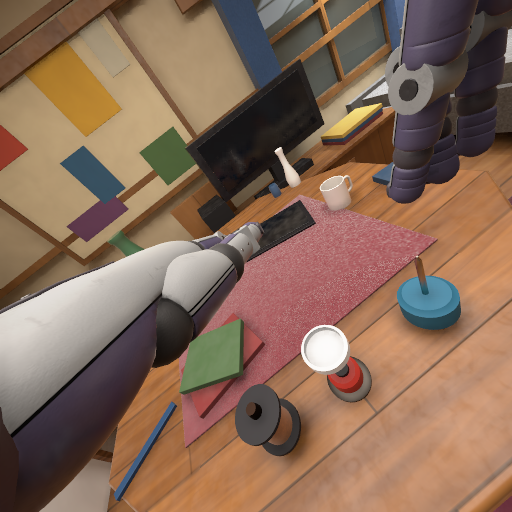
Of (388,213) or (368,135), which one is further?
(368,135)

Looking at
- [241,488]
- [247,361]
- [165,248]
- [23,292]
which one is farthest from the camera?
[23,292]

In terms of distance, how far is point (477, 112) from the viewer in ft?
0.36

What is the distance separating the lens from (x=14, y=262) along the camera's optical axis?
2.10 m

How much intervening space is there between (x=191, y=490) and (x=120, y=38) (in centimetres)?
259.0

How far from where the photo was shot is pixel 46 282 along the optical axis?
7.392ft

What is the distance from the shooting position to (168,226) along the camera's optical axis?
244.7 centimetres

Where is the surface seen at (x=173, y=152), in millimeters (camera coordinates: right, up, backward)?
(-756, 949, -2083)

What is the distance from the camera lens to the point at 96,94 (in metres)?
1.75

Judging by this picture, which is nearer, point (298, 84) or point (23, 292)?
point (298, 84)

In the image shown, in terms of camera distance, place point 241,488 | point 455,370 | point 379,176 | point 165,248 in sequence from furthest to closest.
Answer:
1. point 379,176
2. point 241,488
3. point 455,370
4. point 165,248

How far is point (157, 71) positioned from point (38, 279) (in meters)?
2.23

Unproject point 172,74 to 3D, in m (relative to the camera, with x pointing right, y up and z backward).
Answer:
(-0.720, 1.565, -1.959)

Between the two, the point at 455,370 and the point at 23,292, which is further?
the point at 23,292

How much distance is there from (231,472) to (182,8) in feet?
8.91

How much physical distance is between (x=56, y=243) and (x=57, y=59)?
1405 mm

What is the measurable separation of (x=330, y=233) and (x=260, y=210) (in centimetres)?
61.6

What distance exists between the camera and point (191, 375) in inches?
27.80

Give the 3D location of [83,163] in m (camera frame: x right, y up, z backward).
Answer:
(-1.434, 0.769, -1.890)

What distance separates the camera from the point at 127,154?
1975mm

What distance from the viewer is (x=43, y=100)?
1.67 m

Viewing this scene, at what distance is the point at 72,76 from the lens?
5.479 ft

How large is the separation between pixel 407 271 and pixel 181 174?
2095 mm
